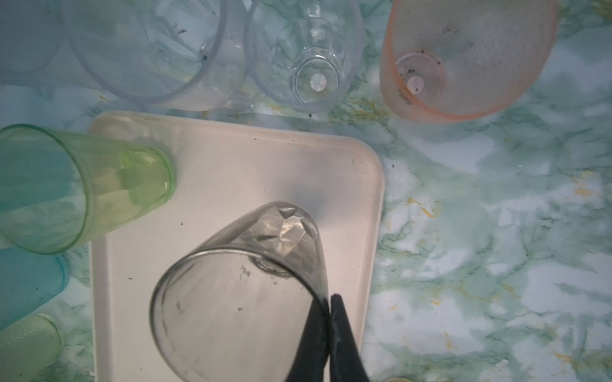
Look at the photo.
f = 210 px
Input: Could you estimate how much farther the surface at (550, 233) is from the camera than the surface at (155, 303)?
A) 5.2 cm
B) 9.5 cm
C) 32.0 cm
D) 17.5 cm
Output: B)
